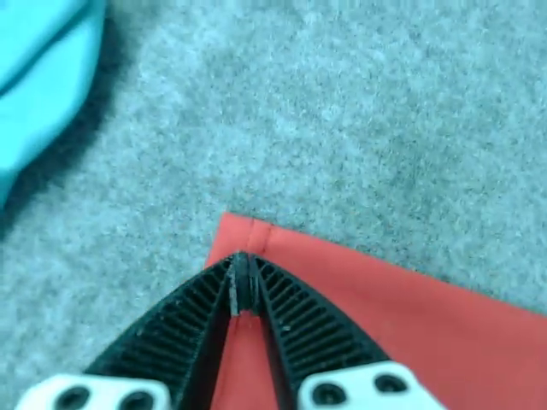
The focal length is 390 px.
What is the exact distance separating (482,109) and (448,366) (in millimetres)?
105

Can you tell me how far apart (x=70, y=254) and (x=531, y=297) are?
0.607 feet

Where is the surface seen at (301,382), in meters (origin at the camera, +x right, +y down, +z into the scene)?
(0.007, 0.036, 0.077)

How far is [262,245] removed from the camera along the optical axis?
0.141 metres

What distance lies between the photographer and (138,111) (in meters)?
0.137

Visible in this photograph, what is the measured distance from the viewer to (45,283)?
0.428 feet

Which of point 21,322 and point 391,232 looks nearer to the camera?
point 21,322

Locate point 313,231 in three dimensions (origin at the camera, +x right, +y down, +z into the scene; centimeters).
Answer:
(1.9, 1.2, 14.9)

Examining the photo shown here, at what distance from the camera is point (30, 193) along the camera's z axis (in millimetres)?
130

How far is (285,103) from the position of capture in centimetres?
14.8

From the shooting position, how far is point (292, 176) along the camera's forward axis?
14.8 centimetres

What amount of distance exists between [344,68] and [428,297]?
94mm

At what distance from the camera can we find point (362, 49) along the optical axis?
0.507 feet

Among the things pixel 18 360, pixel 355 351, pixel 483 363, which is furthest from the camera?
pixel 483 363

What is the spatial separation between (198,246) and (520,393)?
0.457ft

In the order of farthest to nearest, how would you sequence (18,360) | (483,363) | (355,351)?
(483,363) > (18,360) > (355,351)

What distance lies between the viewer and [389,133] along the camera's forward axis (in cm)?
15.6

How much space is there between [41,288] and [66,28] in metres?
0.083

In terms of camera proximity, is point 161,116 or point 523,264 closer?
point 161,116

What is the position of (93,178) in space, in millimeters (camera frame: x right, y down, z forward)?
(-58, -7, 134)

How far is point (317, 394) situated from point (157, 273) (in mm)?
81

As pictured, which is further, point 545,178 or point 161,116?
point 545,178

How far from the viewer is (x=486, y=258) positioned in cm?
16.3
